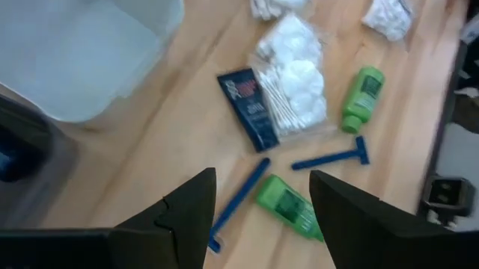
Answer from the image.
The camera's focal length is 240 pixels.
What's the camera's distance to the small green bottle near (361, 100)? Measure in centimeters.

32

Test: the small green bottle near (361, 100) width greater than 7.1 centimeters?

nope

